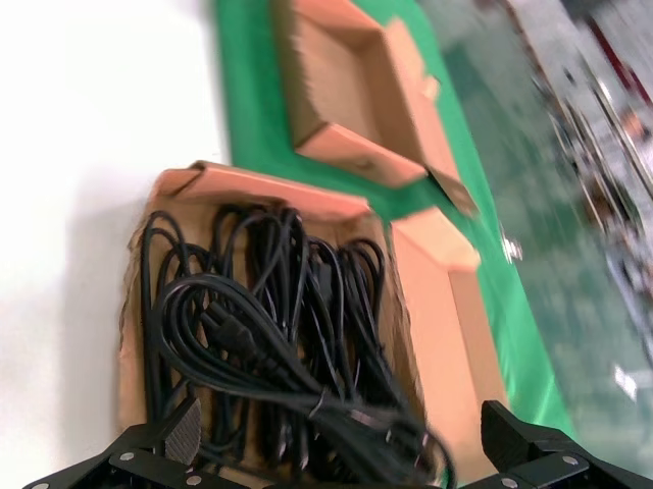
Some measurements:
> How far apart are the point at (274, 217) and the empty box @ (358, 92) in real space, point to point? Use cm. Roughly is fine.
36
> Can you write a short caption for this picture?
A robot gripper reaches over an open cardboard box packed with black cables.
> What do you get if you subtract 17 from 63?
46
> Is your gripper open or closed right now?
It's open
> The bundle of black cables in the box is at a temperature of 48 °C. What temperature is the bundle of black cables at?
The bundle of black cables is at 48 °C.
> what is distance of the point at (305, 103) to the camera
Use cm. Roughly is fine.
41
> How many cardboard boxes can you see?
There are two cardboard boxes.
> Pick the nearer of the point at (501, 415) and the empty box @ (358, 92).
point at (501, 415)
